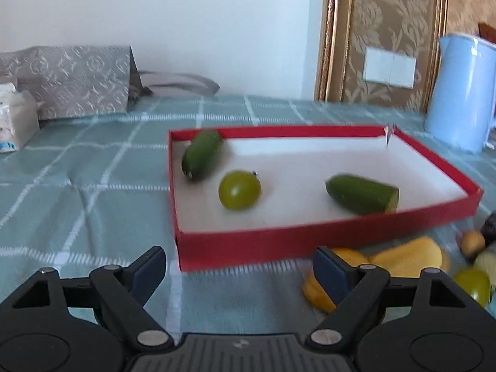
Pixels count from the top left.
To set a block down between the light blue kettle and the whole cucumber at column 203, row 154 in the image, which side of the light blue kettle should it go on, right or left? Return JSON. Answer: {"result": "left"}
A scanner reads this picture one horizontal line at a time, beginning with the bottom line. Which of the cut cucumber at column 362, row 194 or the light blue kettle does it reach first? Return JSON. Answer: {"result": "the cut cucumber"}
If a laser pointer's dot moved from the green tomato at column 240, row 191 to the light blue kettle on a screen displaying this picture, would it travel left or right? Return JSON. Answer: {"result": "right"}
Were the two exactly the same model, which would appear tinier in this gripper's view, the whole cucumber at column 203, row 154 or the light blue kettle? Return JSON. Answer: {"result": "the light blue kettle"}
Tapping the grey bag at column 74, row 79 on its right edge sends it which way, away from the centre or toward the centre of the image? Return JSON. Answer: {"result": "away from the centre"}
To centre the red tray at column 323, row 233 in view, should the wrist camera pan left or right? Return JSON. Answer: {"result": "right"}
